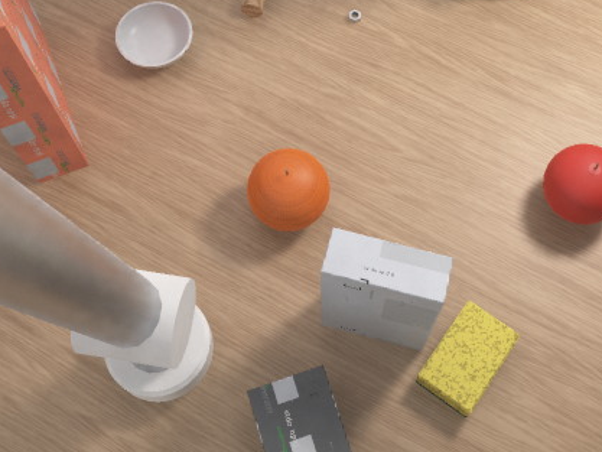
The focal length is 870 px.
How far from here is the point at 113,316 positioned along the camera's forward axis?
56.8 centimetres

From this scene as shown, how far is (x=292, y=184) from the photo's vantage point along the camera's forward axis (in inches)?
32.01

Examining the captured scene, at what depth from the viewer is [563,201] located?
82.3cm

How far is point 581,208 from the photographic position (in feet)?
2.680

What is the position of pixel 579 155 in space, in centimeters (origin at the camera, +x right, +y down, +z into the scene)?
(26.8, -6.8, 82.0)

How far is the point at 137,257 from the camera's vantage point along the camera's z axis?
870 millimetres

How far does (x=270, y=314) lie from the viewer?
0.847 m

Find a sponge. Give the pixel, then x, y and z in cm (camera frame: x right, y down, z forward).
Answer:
[467, 358], at (15.2, 12.1, 79.9)

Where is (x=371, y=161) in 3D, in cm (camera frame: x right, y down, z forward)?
(7.4, -6.8, 90.0)

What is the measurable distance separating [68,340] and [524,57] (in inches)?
22.03

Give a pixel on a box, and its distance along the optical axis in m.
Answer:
(381, 289), 0.681 m

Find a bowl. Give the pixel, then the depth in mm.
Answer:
(153, 35), 955 mm

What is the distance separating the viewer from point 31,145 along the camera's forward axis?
32.57 inches

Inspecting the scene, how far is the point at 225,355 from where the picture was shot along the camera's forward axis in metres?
0.834
